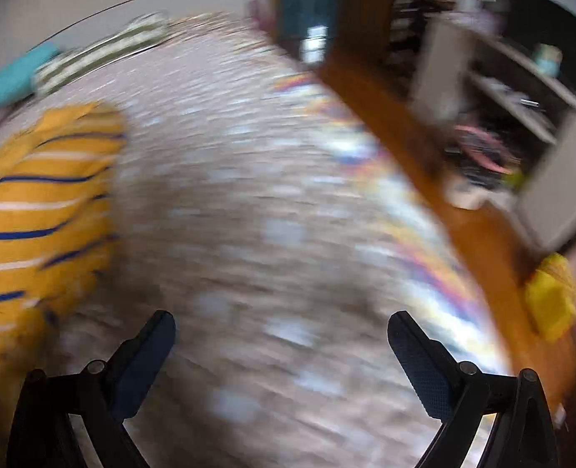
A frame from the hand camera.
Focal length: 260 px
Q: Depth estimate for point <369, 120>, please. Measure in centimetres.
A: Around 126.2 centimetres.
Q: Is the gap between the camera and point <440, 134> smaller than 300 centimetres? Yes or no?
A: yes
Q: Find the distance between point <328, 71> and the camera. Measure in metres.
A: Somewhere near 1.627 metres.
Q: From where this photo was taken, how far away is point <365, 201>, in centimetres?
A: It's about 21.5 centimetres away.
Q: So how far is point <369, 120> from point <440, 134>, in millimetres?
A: 455 millimetres
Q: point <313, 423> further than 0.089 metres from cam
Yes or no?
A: yes
